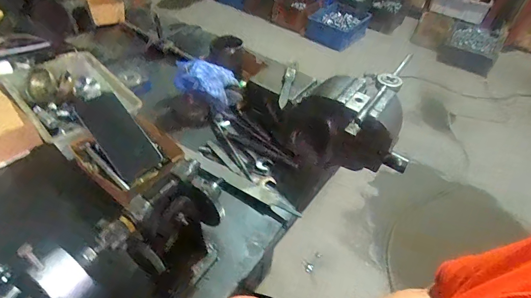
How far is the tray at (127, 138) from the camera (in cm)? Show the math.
Opposite edges: (76, 100), (131, 182)
True size ≈ 17.1 cm
Apparent size = sqrt((131 - 76)^2 + (182 - 100)^2) = 99 px
Focal length ≈ 340 px
Depth = focal length * true size / apparent size = 340 * 17.1 / 99 = 58.7 cm
